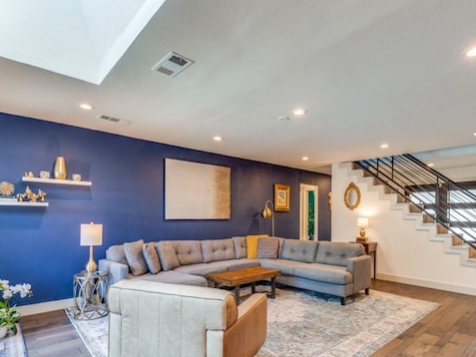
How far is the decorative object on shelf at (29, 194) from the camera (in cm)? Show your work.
Endpoints: (16, 195), (45, 197)
Real size ≈ 38.1 cm
Apparent size = √((45 - 16)² + (197 - 195)²) = 29 px
Focal length ≈ 290 px
Distance = focal length · real size / apparent size = 290 · 38.1 / 29 = 381.0 cm
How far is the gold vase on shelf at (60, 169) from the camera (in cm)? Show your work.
Endpoints: (60, 155), (60, 179)
Real size ≈ 32.1 cm
Apparent size = 179 - 155 = 24 px
Distance = focal length · real size / apparent size = 290 · 32.1 / 24 = 387.9 cm
